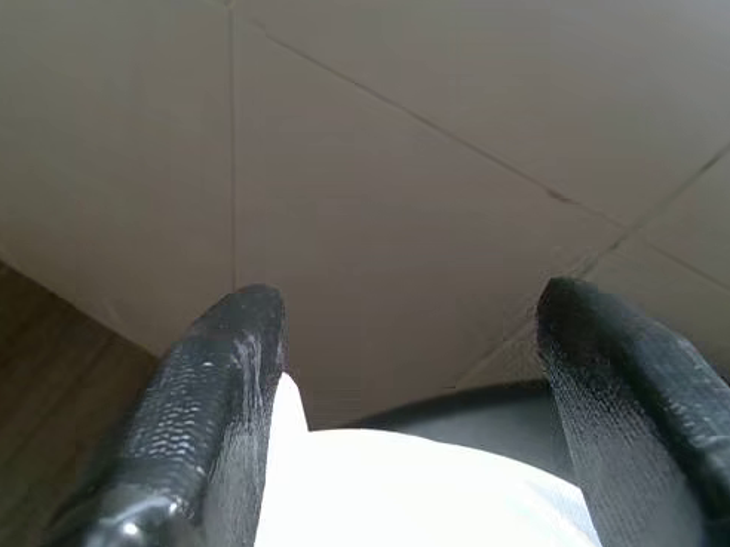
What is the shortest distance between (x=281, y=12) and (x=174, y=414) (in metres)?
0.224

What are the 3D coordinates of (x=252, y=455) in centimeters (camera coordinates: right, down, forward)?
(-1.4, 2.2, 7.3)

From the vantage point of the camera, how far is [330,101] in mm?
279

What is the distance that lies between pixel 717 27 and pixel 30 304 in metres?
0.975

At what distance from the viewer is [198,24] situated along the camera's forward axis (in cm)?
28.1

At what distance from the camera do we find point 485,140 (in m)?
0.249

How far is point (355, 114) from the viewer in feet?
0.911

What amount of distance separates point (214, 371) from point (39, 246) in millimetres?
837

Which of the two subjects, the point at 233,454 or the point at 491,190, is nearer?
the point at 233,454

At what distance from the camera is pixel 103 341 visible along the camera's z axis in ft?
3.012

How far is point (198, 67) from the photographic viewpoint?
0.309m

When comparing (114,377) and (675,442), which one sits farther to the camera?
(114,377)

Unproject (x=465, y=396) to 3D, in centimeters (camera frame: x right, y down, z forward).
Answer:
(3.7, 4.5, 22.2)

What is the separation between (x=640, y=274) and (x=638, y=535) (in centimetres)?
21.8

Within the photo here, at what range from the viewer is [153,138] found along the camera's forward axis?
15.65 inches

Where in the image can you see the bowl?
[422,529]

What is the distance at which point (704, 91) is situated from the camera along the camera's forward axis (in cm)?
18.6

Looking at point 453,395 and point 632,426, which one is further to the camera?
point 453,395
